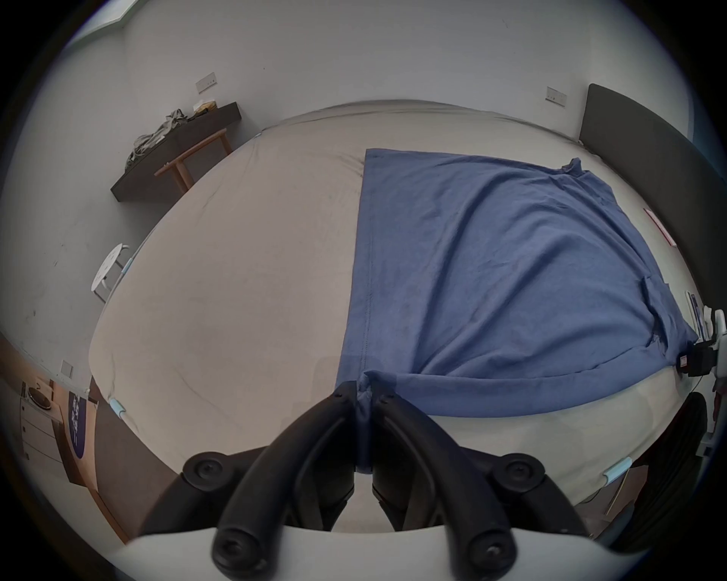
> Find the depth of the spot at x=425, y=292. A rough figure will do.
0.19 metres.
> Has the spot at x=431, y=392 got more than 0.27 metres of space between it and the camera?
No.
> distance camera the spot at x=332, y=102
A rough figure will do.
0.92 metres.
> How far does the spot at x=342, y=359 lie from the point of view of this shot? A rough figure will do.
0.17 metres.
